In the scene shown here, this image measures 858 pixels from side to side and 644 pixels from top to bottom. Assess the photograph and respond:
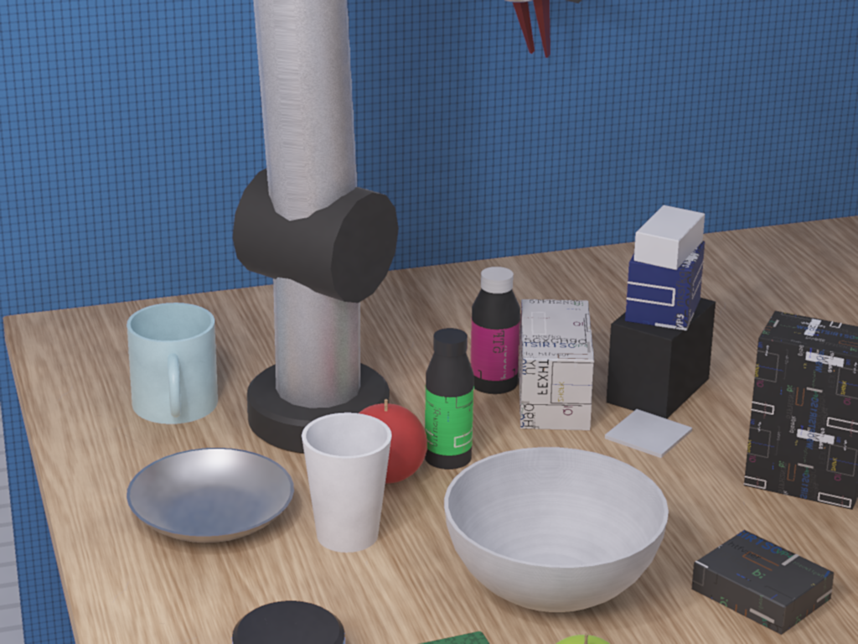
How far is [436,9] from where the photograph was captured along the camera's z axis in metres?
2.004

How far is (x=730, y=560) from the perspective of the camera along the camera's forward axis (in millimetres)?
1586

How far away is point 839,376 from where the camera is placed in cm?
165.7

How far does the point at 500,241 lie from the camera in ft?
7.041

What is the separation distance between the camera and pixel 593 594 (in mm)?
1516

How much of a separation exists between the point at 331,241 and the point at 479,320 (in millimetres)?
229

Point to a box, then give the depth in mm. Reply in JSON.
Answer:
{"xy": [669, 237], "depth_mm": 1782}

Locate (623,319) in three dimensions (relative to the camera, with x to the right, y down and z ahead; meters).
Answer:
(0.182, -0.002, 1.836)

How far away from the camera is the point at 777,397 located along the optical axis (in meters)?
1.688

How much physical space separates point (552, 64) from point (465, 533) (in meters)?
0.650

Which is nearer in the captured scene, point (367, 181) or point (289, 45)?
point (289, 45)

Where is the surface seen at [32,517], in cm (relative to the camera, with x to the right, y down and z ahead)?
(-42.9, 21.2, 212.9)

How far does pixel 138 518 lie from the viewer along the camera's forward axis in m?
1.680

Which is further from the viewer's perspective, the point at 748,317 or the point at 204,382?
the point at 748,317

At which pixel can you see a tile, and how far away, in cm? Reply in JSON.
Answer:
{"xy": [648, 433], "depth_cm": 181.2}

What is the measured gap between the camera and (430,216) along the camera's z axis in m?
2.107

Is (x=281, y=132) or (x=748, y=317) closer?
(x=281, y=132)

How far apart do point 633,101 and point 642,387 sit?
0.408 meters

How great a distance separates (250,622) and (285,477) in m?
0.225
